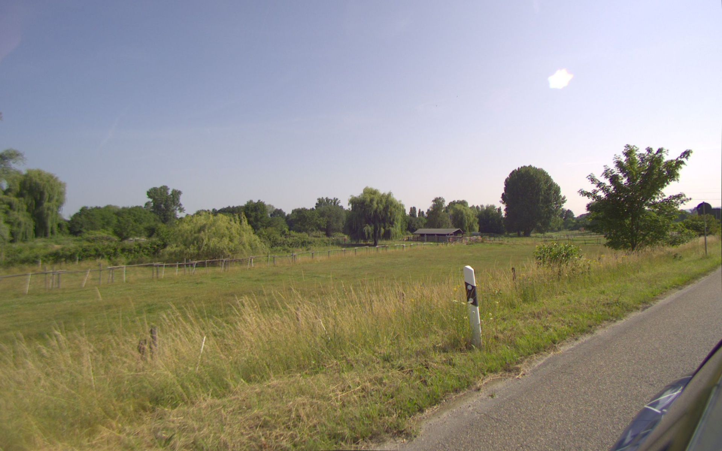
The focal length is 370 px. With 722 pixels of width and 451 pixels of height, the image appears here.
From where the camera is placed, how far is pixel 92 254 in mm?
42786

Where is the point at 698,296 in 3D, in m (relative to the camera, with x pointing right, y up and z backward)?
(7.32, -1.56, -7.98)

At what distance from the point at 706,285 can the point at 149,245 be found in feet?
172

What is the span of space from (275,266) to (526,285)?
108ft

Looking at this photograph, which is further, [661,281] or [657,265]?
[657,265]

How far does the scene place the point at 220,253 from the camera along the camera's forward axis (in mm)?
42882

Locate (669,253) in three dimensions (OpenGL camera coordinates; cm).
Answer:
(1599, -161, -1904)

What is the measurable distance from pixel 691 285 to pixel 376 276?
21356 millimetres

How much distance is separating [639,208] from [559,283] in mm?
15433

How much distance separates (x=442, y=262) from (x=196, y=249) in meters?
27.4

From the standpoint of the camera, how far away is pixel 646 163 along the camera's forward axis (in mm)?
22226

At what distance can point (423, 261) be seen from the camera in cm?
4109

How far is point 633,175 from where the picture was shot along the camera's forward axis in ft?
70.1

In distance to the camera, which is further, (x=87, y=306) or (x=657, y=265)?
(x=87, y=306)

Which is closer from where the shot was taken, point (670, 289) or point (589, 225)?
point (670, 289)

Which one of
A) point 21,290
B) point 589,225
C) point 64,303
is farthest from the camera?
point 21,290

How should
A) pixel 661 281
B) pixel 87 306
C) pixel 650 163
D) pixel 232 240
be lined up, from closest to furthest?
pixel 661 281
pixel 87 306
pixel 650 163
pixel 232 240

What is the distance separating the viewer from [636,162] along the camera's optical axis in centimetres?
2203

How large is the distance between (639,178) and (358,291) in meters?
18.4

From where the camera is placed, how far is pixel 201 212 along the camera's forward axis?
4672 centimetres

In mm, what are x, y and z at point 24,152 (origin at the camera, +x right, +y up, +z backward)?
(-41748, 8298, -46947)

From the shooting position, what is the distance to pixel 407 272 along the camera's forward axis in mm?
31939

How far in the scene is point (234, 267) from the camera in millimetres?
38646
